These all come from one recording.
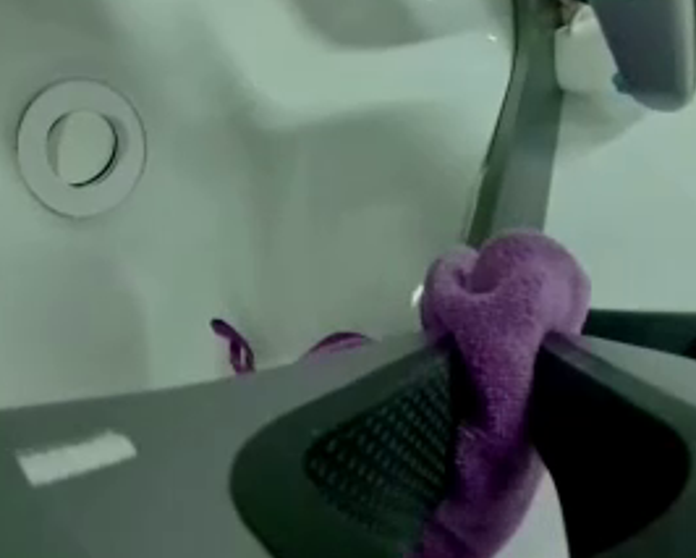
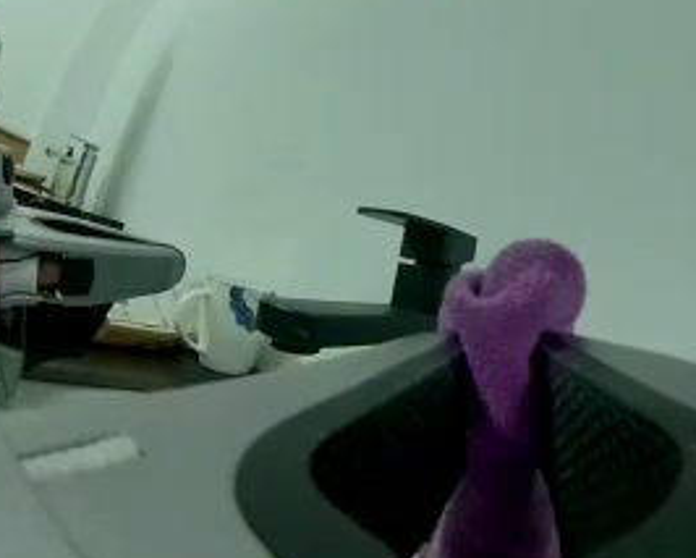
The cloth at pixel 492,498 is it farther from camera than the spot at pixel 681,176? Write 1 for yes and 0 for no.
0
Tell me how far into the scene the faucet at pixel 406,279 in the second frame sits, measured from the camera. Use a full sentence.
The camera is 279 millimetres from the faucet at pixel 406,279 in the second frame.
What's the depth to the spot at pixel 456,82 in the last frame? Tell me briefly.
I'd say 349 millimetres.
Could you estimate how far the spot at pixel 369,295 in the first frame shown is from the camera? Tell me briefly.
Close to 196 millimetres.
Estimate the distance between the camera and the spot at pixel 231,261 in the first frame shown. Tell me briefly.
Somewhere near 221 millimetres.
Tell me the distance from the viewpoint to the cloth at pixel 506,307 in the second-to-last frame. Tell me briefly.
Somewhere near 99 millimetres.
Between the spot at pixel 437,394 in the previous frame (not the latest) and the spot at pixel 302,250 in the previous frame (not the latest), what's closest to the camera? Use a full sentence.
It looks like the spot at pixel 437,394 in the previous frame (not the latest) is nearer.
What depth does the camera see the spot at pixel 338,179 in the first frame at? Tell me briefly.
Maybe 217 millimetres.
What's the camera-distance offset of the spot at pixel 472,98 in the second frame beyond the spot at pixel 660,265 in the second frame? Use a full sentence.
The spot at pixel 472,98 in the second frame is farther by 118 millimetres.
